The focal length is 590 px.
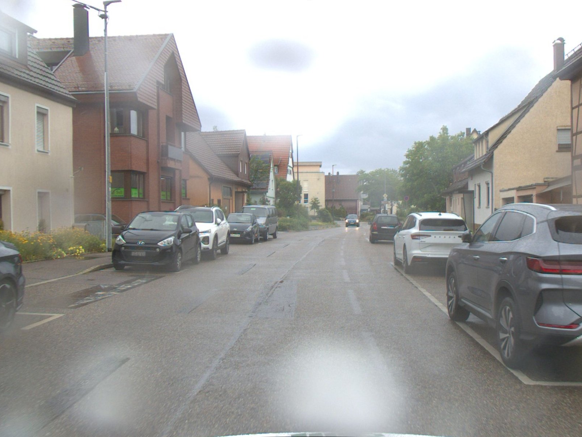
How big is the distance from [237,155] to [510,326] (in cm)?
4809

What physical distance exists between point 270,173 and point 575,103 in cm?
5410

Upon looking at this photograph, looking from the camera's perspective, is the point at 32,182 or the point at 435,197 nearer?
the point at 32,182

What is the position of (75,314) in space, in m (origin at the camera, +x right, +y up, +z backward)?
(-3.19, -1.36, -8.83)

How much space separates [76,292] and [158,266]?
11.5 ft

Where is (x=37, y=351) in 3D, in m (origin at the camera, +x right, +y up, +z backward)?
(-2.78, -1.40, -6.54)

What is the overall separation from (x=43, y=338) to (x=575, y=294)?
590 cm

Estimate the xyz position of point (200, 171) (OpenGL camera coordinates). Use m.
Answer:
(-6.59, 3.28, -42.97)

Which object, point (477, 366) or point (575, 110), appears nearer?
point (477, 366)

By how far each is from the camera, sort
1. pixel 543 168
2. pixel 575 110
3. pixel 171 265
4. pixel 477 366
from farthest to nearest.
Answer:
pixel 543 168
pixel 575 110
pixel 171 265
pixel 477 366

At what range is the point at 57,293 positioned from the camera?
1107 cm

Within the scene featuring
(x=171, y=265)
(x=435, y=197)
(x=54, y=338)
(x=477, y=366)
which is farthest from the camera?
(x=435, y=197)

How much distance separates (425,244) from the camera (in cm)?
1510

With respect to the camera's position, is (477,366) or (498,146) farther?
(498,146)

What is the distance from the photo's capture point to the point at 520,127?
98.3ft

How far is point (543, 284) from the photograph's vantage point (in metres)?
5.45

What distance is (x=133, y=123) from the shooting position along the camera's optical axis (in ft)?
111

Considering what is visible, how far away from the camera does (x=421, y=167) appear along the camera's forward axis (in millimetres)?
57188

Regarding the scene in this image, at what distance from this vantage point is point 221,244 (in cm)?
2025

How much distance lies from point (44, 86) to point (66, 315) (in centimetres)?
1454

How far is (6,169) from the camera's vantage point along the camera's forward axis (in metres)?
18.6

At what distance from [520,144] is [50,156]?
73.1 feet

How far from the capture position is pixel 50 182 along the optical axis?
21172mm
